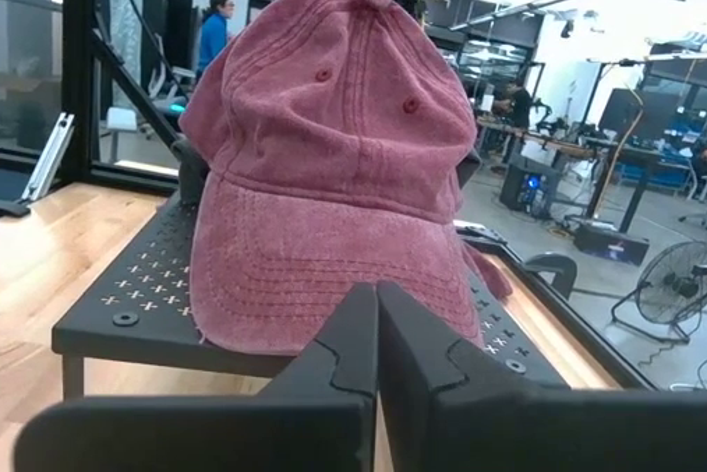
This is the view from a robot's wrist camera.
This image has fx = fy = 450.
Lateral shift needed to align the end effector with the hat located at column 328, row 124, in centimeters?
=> left 1.2 centimetres
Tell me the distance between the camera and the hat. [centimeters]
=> 22.3 centimetres
